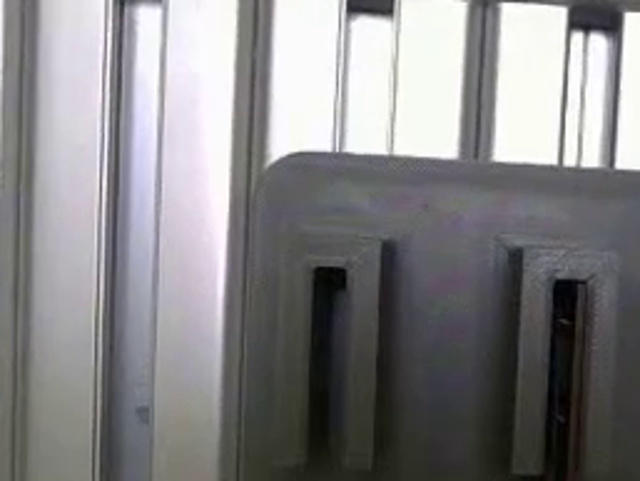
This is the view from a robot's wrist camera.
Of the two, the spot at [317, 305] and the table at [13, 380], the one nearest the camera is the spot at [317, 305].
The z-distance from the camera to the gray holder plate at [412, 240] is 16 centimetres.
In this image, the depth of the spot at [73, 26] is roughly 18 centimetres.
The z-distance from the camera to the spot at [250, 375] is 17 centimetres.
The depth of the spot at [300, 407] is 16 centimetres.
In this image, the depth of the spot at [280, 240] is roughly 16 centimetres.
